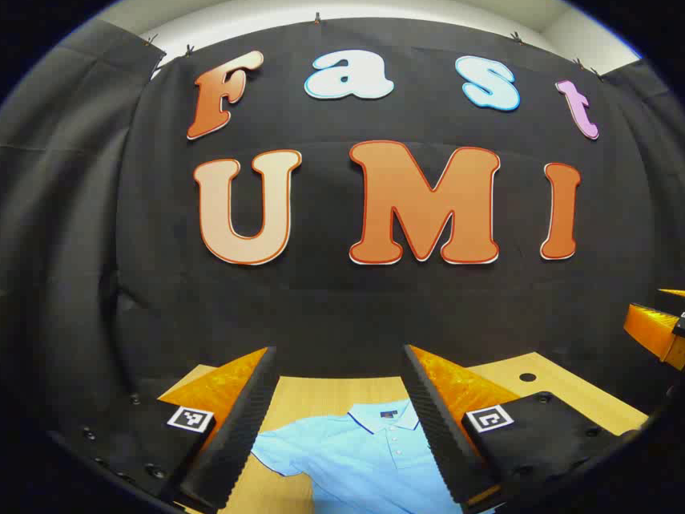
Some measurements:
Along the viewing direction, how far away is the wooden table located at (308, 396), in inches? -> Roughly 21.9 in from the viewpoint.
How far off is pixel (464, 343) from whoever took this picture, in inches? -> The camera is 22.5 in from pixel (464, 343).
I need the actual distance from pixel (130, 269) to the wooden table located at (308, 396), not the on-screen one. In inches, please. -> My estimate is 25.0 in.
